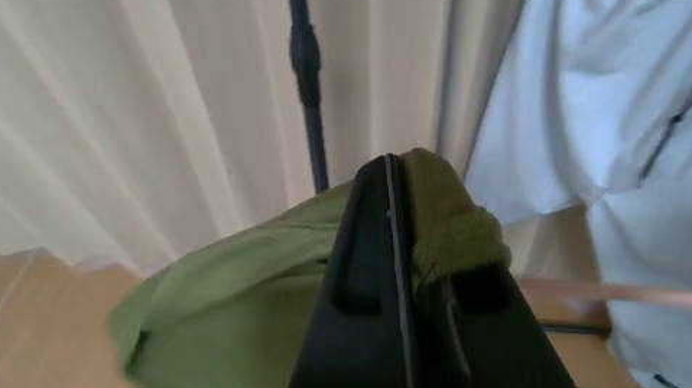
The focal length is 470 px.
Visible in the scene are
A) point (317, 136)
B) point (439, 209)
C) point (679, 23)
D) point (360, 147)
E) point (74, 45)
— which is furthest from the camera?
point (360, 147)

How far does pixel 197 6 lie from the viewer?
0.667 metres

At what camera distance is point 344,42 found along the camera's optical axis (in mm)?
724

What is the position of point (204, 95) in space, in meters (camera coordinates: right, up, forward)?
(-0.227, 0.158, 0.768)

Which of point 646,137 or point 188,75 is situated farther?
point 188,75

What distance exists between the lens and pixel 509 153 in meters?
0.764

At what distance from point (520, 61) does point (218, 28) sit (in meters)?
0.439

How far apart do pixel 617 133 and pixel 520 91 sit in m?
0.146

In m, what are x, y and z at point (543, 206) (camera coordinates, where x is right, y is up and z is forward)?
(0.345, -0.022, 0.812)

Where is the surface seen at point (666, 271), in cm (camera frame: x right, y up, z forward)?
(42.7, -10.4, 61.1)

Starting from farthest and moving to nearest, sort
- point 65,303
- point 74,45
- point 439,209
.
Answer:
1. point 65,303
2. point 74,45
3. point 439,209

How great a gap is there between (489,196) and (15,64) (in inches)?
33.10

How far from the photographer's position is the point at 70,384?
3.835 ft

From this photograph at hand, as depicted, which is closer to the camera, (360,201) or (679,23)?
(360,201)

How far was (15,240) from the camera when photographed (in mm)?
1319

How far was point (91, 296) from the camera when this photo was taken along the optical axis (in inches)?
51.28

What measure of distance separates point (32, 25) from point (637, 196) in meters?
0.880

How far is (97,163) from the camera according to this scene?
99.5cm

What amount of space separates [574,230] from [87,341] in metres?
1.201

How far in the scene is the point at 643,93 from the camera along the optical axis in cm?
53.4

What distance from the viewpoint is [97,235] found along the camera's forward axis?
3.935ft

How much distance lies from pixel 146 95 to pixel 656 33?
0.789 meters

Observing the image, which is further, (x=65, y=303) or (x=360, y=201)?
(x=65, y=303)
